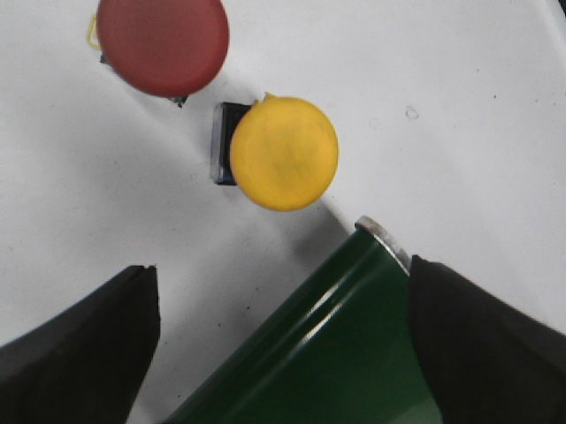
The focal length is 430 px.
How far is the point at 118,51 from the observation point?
0.420 feet

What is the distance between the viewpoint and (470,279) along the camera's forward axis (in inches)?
10.89

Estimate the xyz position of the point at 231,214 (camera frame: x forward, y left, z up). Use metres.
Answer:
(0.221, 0.027, -0.010)

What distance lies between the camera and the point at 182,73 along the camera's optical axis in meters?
0.134

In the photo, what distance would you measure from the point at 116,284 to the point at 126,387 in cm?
2.3

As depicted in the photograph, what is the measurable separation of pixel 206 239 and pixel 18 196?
3.32 inches

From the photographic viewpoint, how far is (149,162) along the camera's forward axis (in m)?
0.205

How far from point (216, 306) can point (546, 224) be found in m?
0.219

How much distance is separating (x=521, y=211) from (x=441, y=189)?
0.063 m

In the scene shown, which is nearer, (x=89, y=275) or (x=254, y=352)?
(x=254, y=352)

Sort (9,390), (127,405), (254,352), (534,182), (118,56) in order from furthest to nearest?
(534,182) > (254,352) > (118,56) > (127,405) > (9,390)

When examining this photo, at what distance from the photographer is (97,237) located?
204 millimetres

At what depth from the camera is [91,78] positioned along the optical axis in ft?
0.628

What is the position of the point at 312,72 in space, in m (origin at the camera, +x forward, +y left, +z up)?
(0.222, -0.015, 0.062)

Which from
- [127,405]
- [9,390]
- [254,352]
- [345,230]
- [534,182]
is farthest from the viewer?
[534,182]

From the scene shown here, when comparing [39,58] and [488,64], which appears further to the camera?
[488,64]

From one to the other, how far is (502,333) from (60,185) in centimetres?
18.2

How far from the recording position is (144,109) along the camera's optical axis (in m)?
0.200

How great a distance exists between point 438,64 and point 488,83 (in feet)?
0.118

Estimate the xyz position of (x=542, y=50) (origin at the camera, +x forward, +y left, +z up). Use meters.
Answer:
(0.262, -0.154, 0.085)

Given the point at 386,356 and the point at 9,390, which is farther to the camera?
the point at 386,356

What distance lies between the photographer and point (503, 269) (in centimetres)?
28.3

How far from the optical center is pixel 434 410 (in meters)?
0.192
